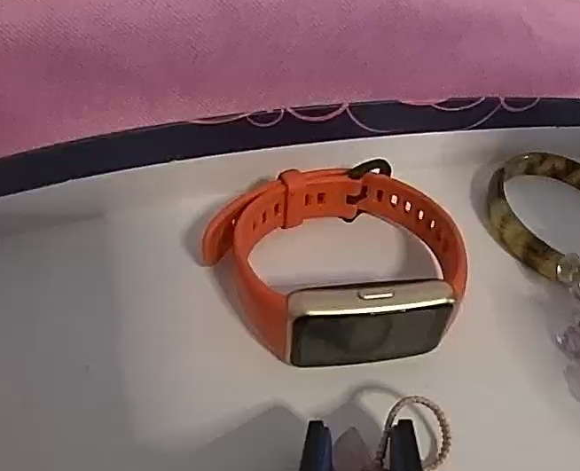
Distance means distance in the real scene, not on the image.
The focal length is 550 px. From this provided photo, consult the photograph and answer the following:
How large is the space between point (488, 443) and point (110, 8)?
212 mm

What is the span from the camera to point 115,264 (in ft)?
0.517

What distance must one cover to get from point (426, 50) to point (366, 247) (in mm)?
126

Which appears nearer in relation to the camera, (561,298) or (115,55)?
(561,298)

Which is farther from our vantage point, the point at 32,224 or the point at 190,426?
the point at 32,224

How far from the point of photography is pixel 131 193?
16.7 centimetres

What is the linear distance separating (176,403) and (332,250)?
0.067 m

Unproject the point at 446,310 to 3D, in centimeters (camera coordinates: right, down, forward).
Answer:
(3.9, 1.8, 13.1)

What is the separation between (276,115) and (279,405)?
0.087 meters

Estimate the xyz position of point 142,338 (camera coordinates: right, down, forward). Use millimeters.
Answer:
(-41, 27, 143)

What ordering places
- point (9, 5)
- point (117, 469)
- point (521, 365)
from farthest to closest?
1. point (9, 5)
2. point (521, 365)
3. point (117, 469)

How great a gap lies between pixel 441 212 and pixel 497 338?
1.62 inches

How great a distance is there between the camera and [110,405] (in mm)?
130

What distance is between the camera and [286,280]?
0.521 ft

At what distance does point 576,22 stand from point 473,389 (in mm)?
220

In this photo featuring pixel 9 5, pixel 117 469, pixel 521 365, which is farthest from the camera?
pixel 9 5

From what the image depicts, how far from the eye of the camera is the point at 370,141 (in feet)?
0.594

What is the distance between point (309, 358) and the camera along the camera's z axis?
13.6 centimetres

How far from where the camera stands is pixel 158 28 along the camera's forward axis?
0.214m

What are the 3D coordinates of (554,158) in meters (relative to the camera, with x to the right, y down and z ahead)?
(0.104, -0.033, 0.197)

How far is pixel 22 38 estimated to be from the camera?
0.659ft

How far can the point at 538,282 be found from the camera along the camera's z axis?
166 mm
